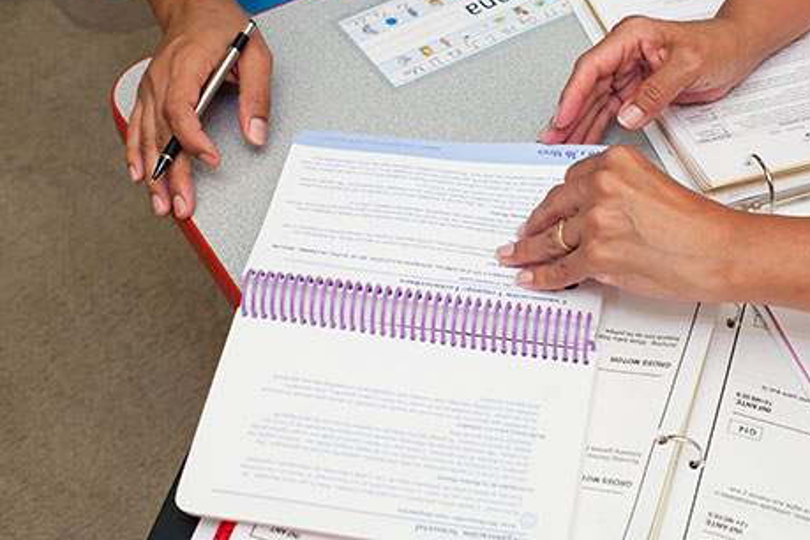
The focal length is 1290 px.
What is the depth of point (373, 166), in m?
0.814
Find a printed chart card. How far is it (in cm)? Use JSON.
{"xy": [470, 15], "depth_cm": 93.0}
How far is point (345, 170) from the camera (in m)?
0.813
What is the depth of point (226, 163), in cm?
84.1
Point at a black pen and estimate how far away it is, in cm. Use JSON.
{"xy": [207, 94], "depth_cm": 84.8}
